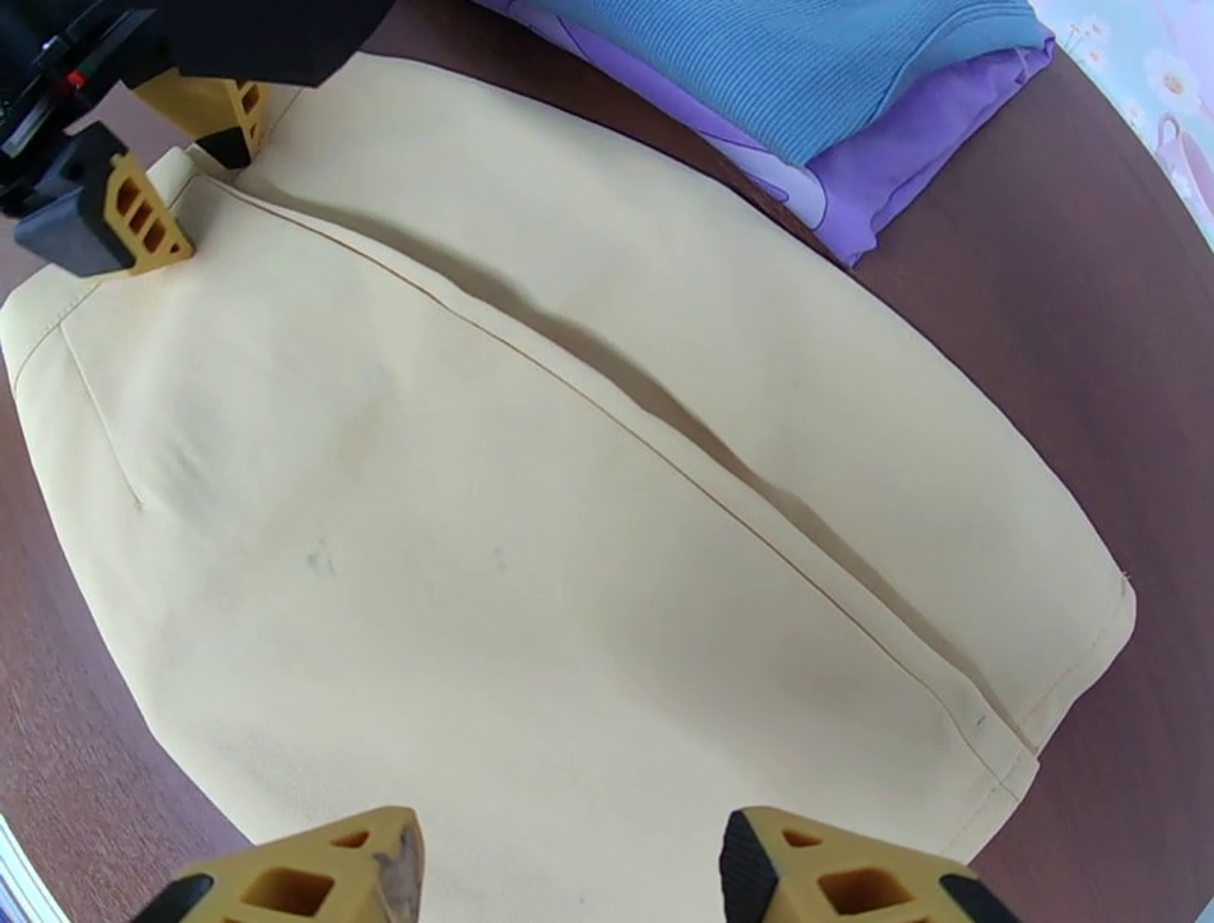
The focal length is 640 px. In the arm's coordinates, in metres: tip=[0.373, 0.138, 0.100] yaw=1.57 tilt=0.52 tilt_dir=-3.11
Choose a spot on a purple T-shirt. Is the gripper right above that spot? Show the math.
Purple T-shirt: at (924, 160)
Going straight down, the gripper lands at: (601, 686)
Gap right in the picture ≈ 0.109 m
Gap up in the picture ≈ 0.164 m
Picture right, in the arm's axes = (cos(yaw), sin(yaw)) = (cos(1.57), sin(1.57)) = (0.001, 1.000)
Picture up, in the arm's axes = (-sin(yaw), cos(yaw)) = (-1.000, 0.001)
Move = gap right × picture right + gap up × picture up = 0.109 × (0.001, 1.000) + 0.164 × (-1.000, 0.001) = (-0.164, 0.109) m
Goal = tip + move = (0.373, 0.138) + (-0.164, 0.109) = (0.209, 0.247) m
Distance to move = √((-0.164)² + 0.109²) = 0.197 m
Lined up (within 0.02 m)? 0.197 ≥ 0.02, so no
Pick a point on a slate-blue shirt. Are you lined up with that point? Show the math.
Slate-blue shirt: at (789, 70)
Going straight down, the gripper lands at: (601, 686)
Gap right in the picture ≈ 0.052 m
Gap up in the picture ≈ 0.164 m
Picture right, in the arm's axes = (cos(yaw), sin(yaw)) = (cos(1.57), sin(1.57)) = (0.001, 1.000)
Picture up, in the arm's axes = (-sin(yaw), cos(yaw)) = (-1.000, 0.001)
Move = gap right × picture right + gap up × picture up = 0.052 × (0.001, 1.000) + 0.164 × (-1.000, 0.001) = (-0.164, 0.052) m
Goal = tip + move = (0.373, 0.138) + (-0.164, 0.052) = (0.209, 0.190) m
Distance to move = √((-0.164)² + 0.052²) = 0.172 m
Lined up (within 0.02 m)? 0.172 ≥ 0.02, so no
